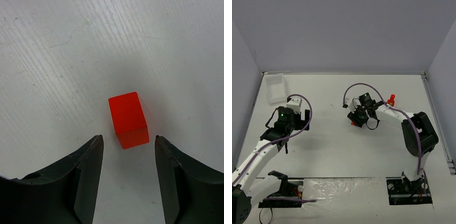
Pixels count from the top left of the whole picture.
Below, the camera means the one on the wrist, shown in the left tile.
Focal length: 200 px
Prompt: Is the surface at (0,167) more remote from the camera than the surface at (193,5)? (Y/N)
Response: Y.

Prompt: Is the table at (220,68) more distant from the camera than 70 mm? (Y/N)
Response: Y.

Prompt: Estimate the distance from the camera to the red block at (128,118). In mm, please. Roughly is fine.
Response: 151 mm.

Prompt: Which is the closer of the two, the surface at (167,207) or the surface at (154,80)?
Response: The surface at (167,207).

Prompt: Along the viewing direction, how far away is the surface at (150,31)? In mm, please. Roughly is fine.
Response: 155 mm.

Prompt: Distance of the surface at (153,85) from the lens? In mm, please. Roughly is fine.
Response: 165 mm.

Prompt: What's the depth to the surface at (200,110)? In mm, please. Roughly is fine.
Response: 169 mm.

